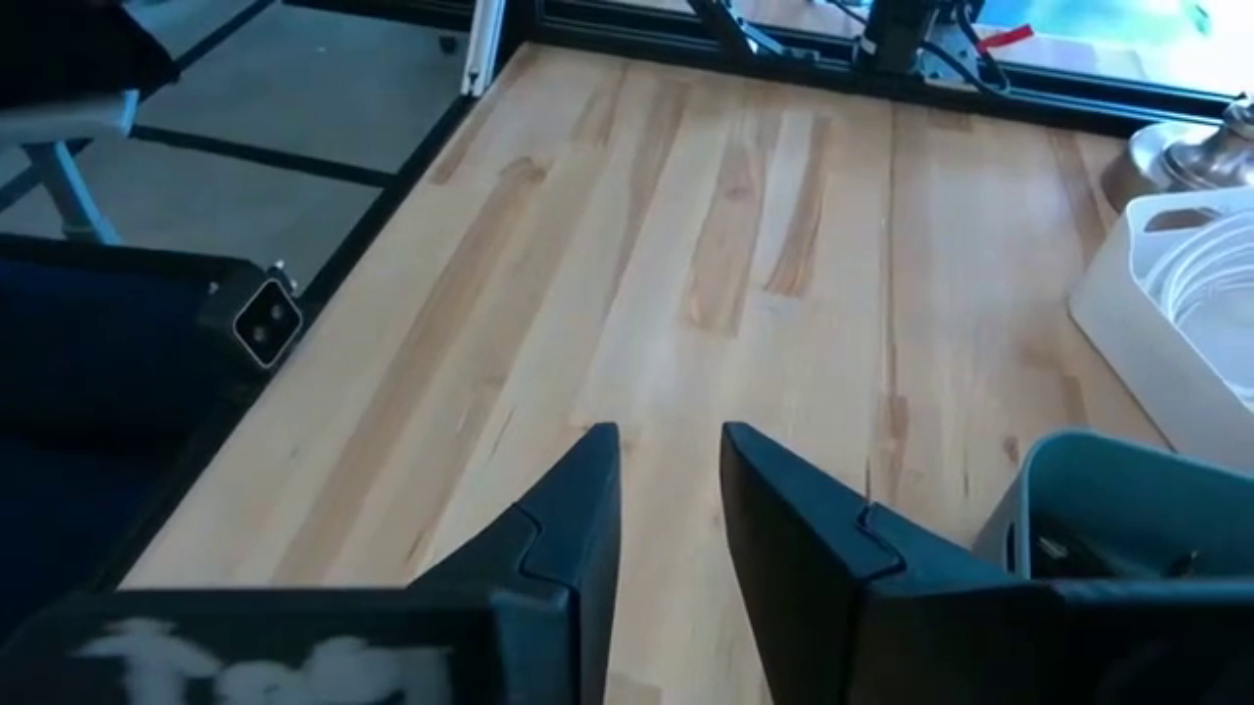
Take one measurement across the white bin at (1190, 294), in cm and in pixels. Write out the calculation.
Real span ≈ 14.9 cm
Edge pixels: (1160, 194), (1160, 429)
Span in pixels = 429 - 194 = 235 px
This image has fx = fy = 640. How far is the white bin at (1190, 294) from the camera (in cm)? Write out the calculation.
Distance from the camera = focal length × real span / span in pixels = 640 × 14.9 / 235 = 40.6 cm
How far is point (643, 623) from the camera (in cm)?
31.2
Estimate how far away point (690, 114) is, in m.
0.58
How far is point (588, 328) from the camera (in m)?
0.42
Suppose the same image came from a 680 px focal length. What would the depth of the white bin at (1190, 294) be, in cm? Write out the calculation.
Distance from the camera = focal length × real span / span in pixels = 680 × 14.9 / 235 = 43.1 cm
